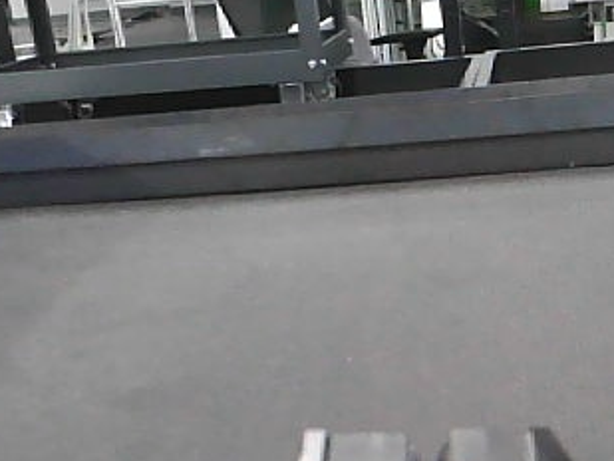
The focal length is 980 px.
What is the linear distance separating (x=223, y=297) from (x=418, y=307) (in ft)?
0.545

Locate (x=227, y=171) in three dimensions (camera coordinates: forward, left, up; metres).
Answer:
(1.067, 0.086, 0.063)

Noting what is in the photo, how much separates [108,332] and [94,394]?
0.105m

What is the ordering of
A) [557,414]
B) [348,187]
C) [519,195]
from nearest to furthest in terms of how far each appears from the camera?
1. [557,414]
2. [519,195]
3. [348,187]

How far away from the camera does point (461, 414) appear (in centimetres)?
54.8

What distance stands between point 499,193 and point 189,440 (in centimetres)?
47.3

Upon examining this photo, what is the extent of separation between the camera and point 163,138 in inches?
42.33

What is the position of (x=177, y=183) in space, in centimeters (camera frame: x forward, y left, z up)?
(108.5, 14.0, 5.1)

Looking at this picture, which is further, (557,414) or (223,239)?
(223,239)

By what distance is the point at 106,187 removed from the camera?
110.6 cm

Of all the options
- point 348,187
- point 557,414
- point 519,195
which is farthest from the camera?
point 348,187

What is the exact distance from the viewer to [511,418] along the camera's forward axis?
0.534m

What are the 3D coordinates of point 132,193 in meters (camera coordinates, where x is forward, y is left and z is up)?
(1.103, 0.192, 0.041)

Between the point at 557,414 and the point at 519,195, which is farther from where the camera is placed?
the point at 519,195

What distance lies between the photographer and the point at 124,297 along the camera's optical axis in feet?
2.674

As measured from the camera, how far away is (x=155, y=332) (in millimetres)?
732

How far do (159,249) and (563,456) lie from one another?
83.2cm

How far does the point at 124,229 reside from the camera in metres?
1.001

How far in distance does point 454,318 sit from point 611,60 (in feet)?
2.548

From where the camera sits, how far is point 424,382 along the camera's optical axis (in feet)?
1.942

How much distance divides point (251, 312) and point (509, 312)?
0.195 meters

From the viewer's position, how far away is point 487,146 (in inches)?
39.26

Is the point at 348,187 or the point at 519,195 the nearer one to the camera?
the point at 519,195
